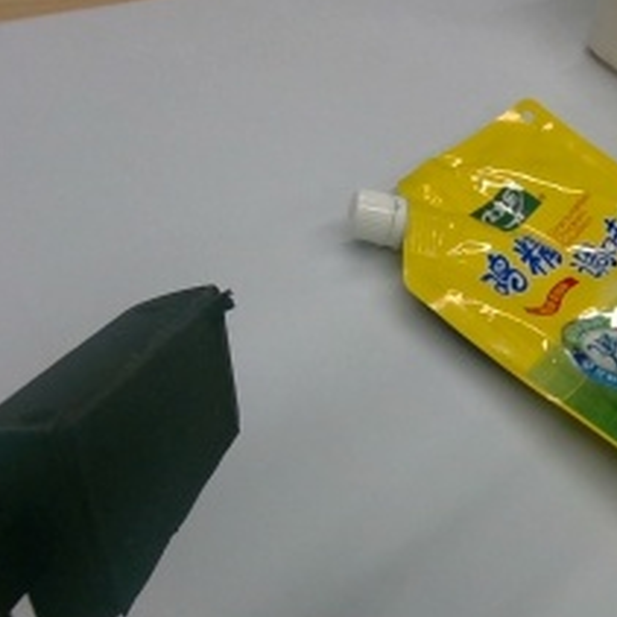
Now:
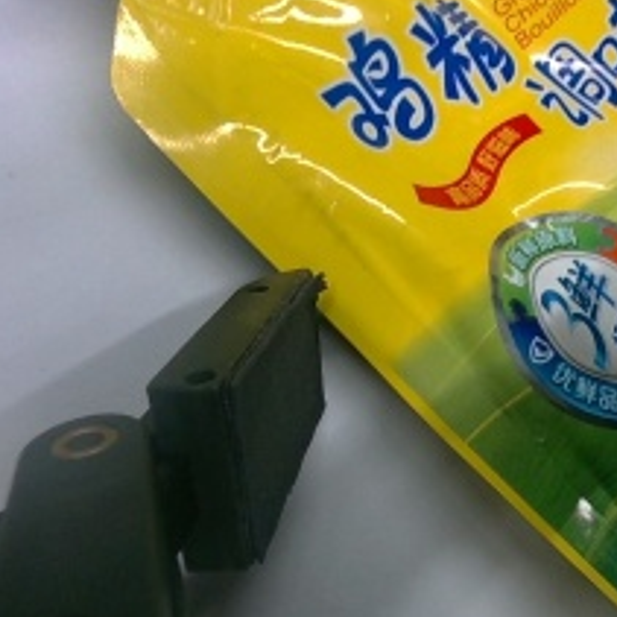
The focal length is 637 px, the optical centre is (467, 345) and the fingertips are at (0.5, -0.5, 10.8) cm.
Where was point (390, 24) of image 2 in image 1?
[503, 248]
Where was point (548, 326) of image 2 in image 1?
[591, 356]
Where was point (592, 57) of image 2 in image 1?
[600, 247]
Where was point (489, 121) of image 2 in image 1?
[553, 281]
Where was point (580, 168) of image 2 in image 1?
[600, 294]
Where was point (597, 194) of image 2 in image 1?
[610, 304]
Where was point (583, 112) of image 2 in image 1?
[599, 271]
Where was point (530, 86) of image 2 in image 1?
[571, 265]
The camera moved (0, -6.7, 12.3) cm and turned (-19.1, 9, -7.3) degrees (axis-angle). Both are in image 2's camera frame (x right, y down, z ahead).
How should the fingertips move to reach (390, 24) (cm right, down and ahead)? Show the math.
In image 1: (503, 248)
Lens distortion: small
With the camera's turn undone = (503, 248) rotated by (19.1, -9, 7.3) degrees = (429, 9)
Parallax in x = 429 − 390 = 39 px
Pixels from centre = 429 − 467 = -38 px
Depth = (focal length × move right − pixels from centre × move ahead) / parallax = (637 × 0 − (-38) × 12.3) / 39 = (0 − (-467.4)) / 39 = 467.4 / 39 = 12.0 cm
Right of the camera = (x − centre x) × depth / focal length = (390 − 467) × 12.0 / 637 = -1.5 cm
Down from the camera = (y − centre y) × depth / focal length = (24 − 345) × 12.0 / 637 = -6.0 cm
From the fingertips = (right, down, depth) − fingertips = (-1.5, -6.0, 12.0) − (0.5, -0.5, 10.8) = (-2.0, -5.5, 1.2) cm
If I closed now, would that point be between the fingertips? no
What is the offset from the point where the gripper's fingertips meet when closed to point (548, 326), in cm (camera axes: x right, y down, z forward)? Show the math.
In image 1: (591, 356)
Lens distortion: small
With the camera's turn undone = (591, 356) rotated by (19.1, -9, 7.3) degrees = (504, 149)
Parallax in y = 149 − 326 = -177 px
Pixels from centre = 149 − 345 = -196 px
Depth = (focal length × move down − pixels from centre × move ahead) / parallax = (637 × (-6.7) − (-196) × 12.3) / (-177) = (-4267.9 − (-2410.8)) / (-177) = -1857.1 / (-177) = 10.5 cm
Right of the camera = (x − centre x) × depth / focal length = (548 − 467) × 10.5 / 637 = 1.3 cm
Down from the camera = (y − centre y) × depth / focal length = (326 − 345) × 10.5 / 637 = -0.3 cm
From the fingertips = (right, down, depth) − fingertips = (1.3, -0.3, 10.5) − (0.5, -0.5, 10.8) = (0.8, 0.2, -0.3) cm
If I closed now, would that point be between the fingertips? yes
